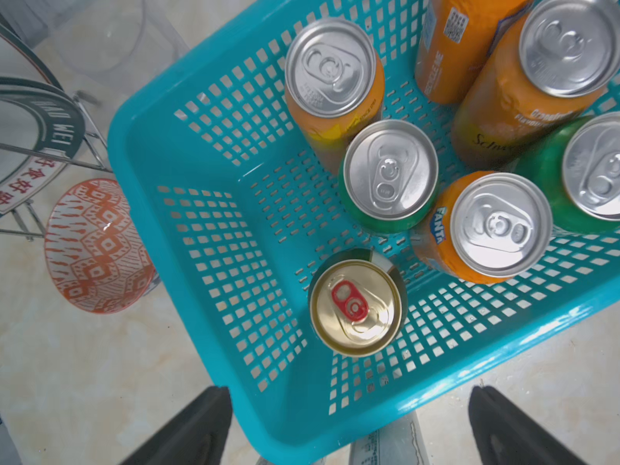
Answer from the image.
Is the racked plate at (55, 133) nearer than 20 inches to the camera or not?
Yes.
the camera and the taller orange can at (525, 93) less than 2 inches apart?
No.
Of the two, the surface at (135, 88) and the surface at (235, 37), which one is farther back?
The surface at (135, 88) is deeper.
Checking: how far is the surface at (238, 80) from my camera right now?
Depth: 8.2 inches.
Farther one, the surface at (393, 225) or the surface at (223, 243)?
The surface at (223, 243) sits farther back.
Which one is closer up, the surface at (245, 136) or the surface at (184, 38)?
The surface at (245, 136).
